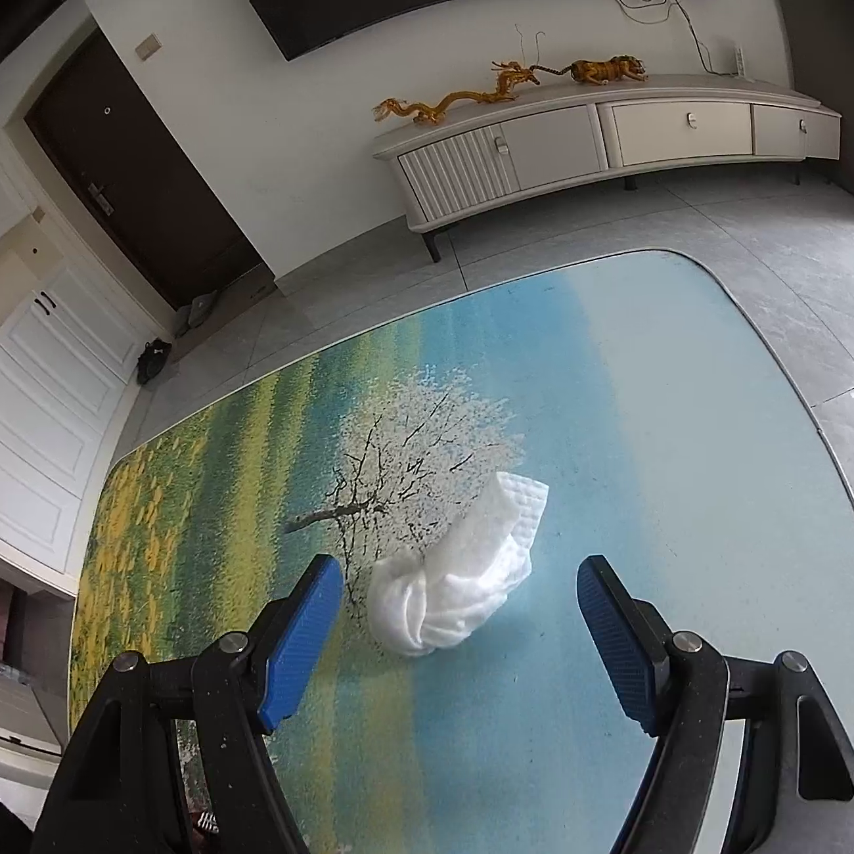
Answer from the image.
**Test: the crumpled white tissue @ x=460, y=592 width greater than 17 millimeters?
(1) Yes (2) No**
1

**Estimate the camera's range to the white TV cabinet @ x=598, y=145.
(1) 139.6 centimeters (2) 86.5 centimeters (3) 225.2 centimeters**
2

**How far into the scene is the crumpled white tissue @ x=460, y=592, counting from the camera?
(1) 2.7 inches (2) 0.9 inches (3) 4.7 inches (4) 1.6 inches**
3

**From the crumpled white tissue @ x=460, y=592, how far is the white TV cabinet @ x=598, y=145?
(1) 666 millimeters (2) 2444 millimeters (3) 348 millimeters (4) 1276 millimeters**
4

